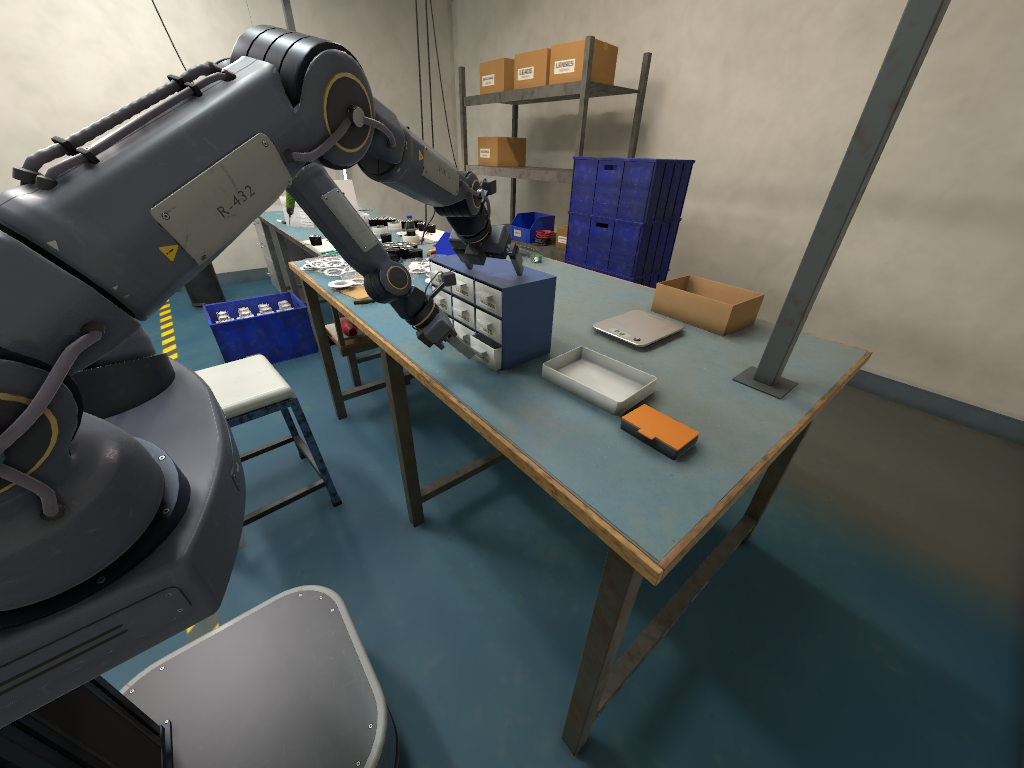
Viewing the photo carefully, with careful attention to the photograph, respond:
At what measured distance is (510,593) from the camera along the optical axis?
48.16 inches

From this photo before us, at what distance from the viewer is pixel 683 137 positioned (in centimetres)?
271.6

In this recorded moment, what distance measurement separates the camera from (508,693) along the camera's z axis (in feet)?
3.271

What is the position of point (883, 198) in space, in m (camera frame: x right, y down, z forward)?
(2.001, -0.999, 2.050)

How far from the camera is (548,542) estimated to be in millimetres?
1387

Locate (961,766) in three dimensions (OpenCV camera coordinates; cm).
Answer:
(106.0, 90.2, 89.8)

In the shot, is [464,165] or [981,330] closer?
[981,330]

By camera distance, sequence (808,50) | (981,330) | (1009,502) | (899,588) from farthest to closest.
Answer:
(808,50)
(981,330)
(1009,502)
(899,588)

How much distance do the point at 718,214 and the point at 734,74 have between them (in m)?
0.803

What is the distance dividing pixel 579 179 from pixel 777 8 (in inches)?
55.35

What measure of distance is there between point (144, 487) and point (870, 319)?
3125 millimetres

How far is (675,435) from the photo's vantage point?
0.635 metres

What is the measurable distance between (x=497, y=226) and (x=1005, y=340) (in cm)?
272.2

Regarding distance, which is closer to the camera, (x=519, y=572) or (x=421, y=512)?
(x=519, y=572)

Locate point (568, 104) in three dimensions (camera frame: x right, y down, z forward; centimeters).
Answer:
(49.6, -245.6, 334.5)

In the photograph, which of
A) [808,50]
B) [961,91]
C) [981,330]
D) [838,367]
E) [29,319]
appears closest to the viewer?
[29,319]

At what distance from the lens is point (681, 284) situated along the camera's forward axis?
1.252 metres

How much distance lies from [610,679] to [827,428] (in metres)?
1.876

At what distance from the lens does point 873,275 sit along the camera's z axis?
2175 mm

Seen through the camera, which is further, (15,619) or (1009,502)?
(1009,502)

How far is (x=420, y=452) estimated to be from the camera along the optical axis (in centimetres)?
178.2

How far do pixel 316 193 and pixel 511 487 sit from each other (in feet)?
4.219

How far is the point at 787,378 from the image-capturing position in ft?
2.828
